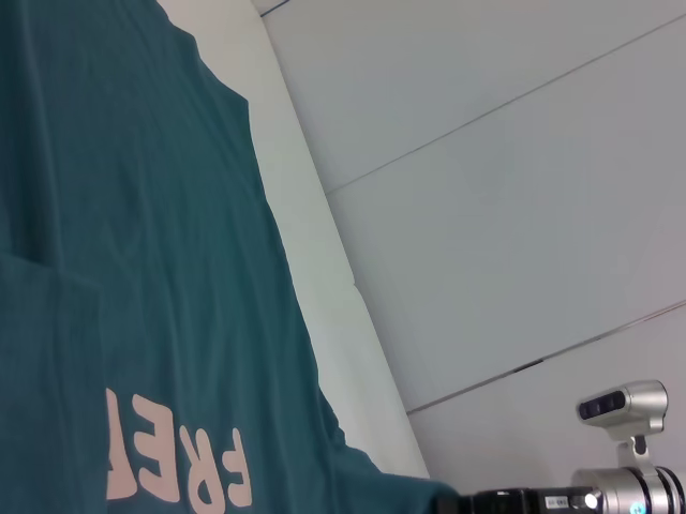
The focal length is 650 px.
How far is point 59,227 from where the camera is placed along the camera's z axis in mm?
313

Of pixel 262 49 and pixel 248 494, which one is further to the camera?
pixel 262 49

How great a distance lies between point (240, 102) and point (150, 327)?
0.436 m

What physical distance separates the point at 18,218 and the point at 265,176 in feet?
1.529

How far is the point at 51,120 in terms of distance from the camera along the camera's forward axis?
377mm

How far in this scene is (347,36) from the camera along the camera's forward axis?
1133 millimetres

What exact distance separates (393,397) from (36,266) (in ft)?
2.165

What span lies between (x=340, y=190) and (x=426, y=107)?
189 mm

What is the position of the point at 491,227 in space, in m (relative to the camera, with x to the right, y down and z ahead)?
(0.226, -0.049, 0.953)

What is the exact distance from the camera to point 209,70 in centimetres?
71.2

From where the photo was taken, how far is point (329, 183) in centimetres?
107.4

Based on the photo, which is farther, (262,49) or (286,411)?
(262,49)

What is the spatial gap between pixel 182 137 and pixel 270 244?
0.452ft

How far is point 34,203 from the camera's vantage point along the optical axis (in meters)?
0.314

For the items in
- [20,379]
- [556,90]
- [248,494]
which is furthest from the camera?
[556,90]

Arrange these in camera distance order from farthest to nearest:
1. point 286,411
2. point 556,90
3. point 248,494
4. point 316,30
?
point 316,30 → point 556,90 → point 286,411 → point 248,494

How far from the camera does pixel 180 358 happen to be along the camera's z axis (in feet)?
1.285

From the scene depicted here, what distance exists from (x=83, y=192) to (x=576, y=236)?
0.712m

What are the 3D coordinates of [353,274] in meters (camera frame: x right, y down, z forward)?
(0.026, 0.021, 1.014)

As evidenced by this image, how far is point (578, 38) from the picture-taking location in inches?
38.44

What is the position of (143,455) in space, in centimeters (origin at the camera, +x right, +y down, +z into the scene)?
(-9.4, 9.5, 32.0)

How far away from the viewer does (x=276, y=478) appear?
424 mm

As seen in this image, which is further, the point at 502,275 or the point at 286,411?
the point at 502,275
